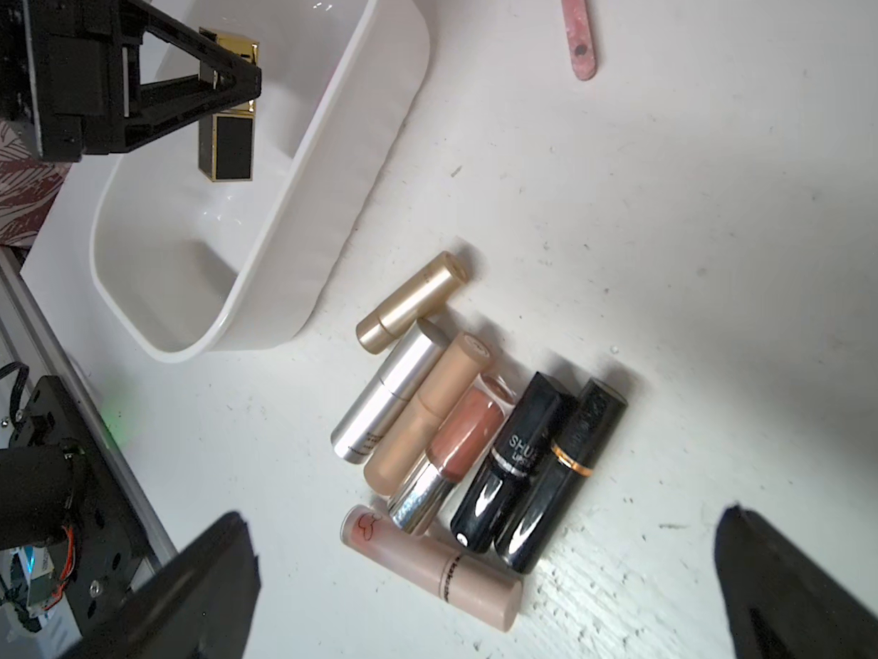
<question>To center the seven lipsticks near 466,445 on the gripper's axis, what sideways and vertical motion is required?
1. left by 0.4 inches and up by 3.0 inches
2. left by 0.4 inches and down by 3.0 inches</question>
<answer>2</answer>
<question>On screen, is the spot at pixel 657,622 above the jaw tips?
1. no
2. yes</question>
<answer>1</answer>
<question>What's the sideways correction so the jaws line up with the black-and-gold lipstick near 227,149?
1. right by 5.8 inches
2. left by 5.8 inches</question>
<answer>2</answer>
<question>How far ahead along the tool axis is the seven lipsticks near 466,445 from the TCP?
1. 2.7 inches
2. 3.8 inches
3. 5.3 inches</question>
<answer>2</answer>
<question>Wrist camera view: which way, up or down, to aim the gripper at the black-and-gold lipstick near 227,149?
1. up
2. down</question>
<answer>1</answer>
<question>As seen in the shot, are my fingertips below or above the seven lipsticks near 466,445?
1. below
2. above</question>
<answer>1</answer>
